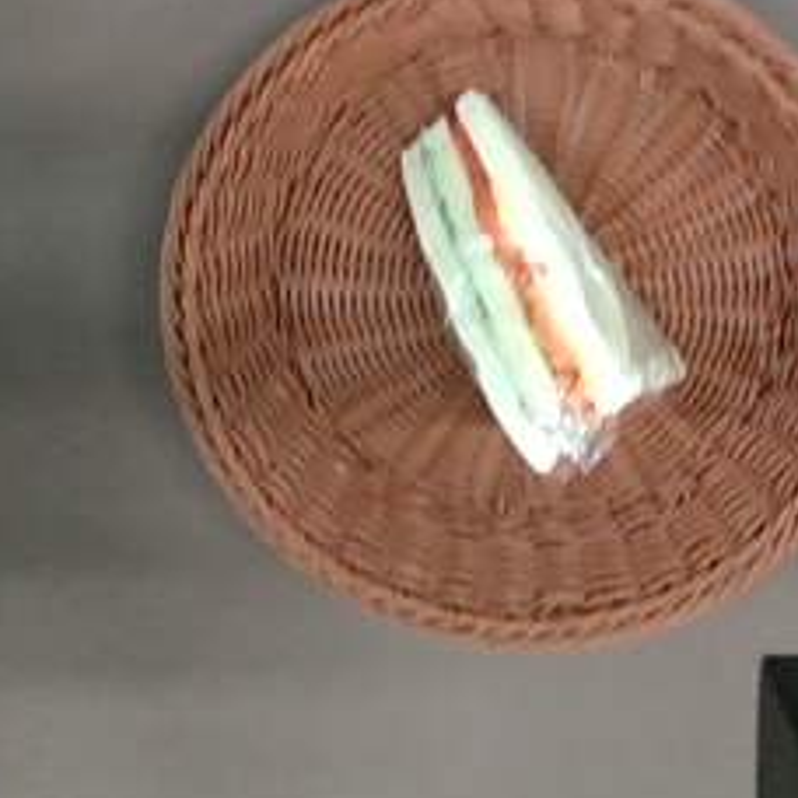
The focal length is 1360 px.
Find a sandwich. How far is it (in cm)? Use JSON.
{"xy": [565, 348], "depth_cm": 47.9}
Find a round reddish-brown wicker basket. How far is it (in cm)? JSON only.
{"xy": [712, 162], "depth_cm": 56.4}
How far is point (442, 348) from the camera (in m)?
0.58
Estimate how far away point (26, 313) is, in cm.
60.6
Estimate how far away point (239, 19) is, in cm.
56.8
